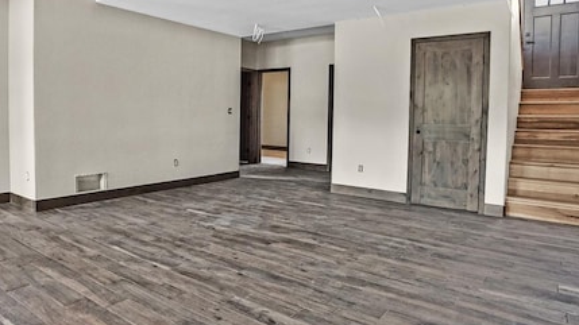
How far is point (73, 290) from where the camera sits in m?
2.50

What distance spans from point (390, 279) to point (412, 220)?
187cm

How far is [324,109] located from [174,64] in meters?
3.43

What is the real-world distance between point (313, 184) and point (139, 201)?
2.88m

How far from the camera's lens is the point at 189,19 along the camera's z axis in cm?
566

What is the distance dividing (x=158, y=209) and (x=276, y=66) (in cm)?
496

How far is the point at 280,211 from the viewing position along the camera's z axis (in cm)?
487

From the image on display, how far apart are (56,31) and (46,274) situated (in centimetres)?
295

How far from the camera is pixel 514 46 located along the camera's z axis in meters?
5.48

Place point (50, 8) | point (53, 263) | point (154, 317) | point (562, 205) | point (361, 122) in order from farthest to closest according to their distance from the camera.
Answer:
1. point (361, 122)
2. point (562, 205)
3. point (50, 8)
4. point (53, 263)
5. point (154, 317)

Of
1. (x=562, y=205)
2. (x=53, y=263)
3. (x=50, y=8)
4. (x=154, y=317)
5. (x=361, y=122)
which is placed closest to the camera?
(x=154, y=317)

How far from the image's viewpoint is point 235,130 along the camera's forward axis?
7217 millimetres

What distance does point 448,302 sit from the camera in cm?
269

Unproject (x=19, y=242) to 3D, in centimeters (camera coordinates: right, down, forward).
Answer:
(-230, 68, 333)

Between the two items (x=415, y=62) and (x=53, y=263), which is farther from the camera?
(x=415, y=62)

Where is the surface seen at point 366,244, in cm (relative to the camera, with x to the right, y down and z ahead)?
(64, 70, 376)

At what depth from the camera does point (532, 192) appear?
5.36 m

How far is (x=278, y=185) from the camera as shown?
6620 mm

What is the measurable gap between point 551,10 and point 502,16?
3.60 meters

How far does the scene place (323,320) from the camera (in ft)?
7.74

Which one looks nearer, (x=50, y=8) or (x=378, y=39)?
(x=50, y=8)

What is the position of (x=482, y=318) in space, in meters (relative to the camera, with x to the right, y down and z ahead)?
(1.04, 0.85, 2.51)

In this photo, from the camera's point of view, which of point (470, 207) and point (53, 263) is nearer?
point (53, 263)
